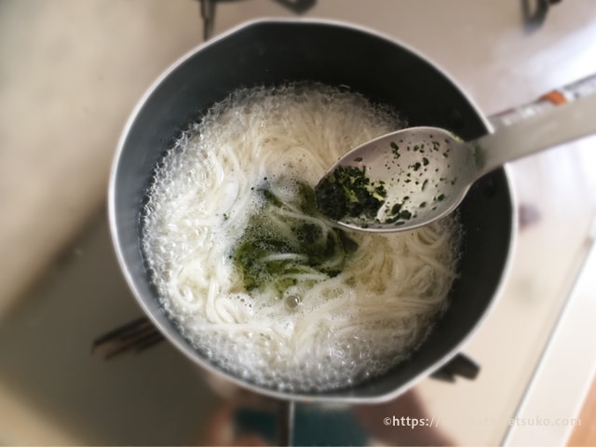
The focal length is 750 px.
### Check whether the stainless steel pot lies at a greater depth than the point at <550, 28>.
nope

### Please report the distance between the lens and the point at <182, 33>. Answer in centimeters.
41.7 centimetres

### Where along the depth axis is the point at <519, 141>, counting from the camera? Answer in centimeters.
30.2 centimetres

